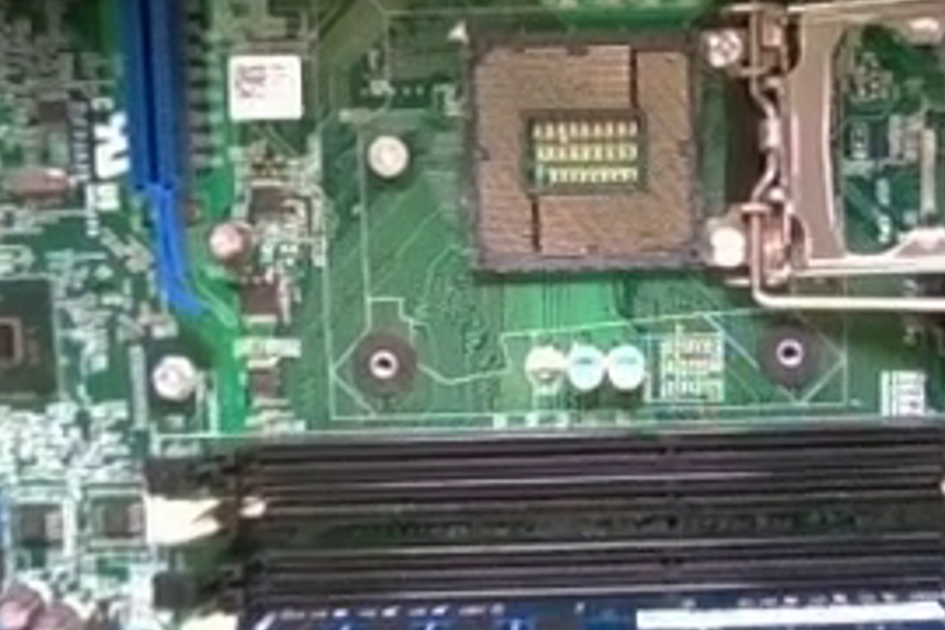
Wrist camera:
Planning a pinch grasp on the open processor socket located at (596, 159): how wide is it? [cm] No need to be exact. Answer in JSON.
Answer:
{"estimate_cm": 4}
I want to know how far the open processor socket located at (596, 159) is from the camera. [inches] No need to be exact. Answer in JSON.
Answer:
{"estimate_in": 10}
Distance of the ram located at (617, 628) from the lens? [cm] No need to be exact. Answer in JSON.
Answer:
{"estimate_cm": 24}
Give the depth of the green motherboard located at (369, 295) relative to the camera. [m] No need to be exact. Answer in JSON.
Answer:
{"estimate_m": 0.26}
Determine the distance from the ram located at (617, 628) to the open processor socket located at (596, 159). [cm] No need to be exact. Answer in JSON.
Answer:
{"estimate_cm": 8}
